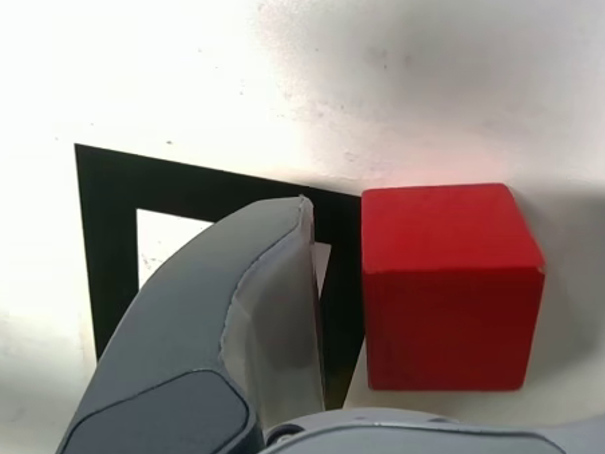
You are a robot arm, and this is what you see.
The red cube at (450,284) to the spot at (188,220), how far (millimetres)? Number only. 86
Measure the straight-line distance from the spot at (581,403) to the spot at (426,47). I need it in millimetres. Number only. 142
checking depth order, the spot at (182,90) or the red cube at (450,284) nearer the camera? red cube at (450,284)
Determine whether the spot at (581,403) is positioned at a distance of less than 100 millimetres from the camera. no
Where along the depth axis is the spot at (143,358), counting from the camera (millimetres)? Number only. 79
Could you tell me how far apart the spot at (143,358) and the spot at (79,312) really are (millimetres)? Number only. 124
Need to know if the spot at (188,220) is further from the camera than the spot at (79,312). no
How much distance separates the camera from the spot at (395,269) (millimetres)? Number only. 111
